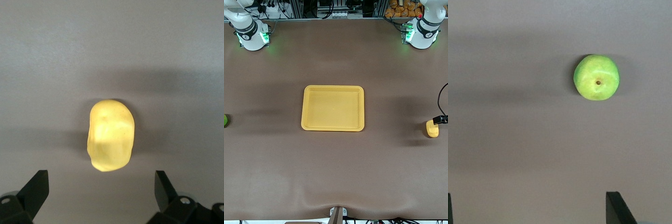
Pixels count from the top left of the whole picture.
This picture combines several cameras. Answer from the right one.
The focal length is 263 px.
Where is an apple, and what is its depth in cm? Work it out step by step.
Position in the image: (597, 77)
Opposite edges: (573, 77), (619, 77)
Size in pixels = 619 - 573 = 46 px
Real size: about 7.9 cm
Depth = focal length * real size / size in pixels = 263 * 7.9 / 46 = 45.2 cm
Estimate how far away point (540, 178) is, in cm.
59.2
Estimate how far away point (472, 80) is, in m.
0.520
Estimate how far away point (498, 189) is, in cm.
60.7
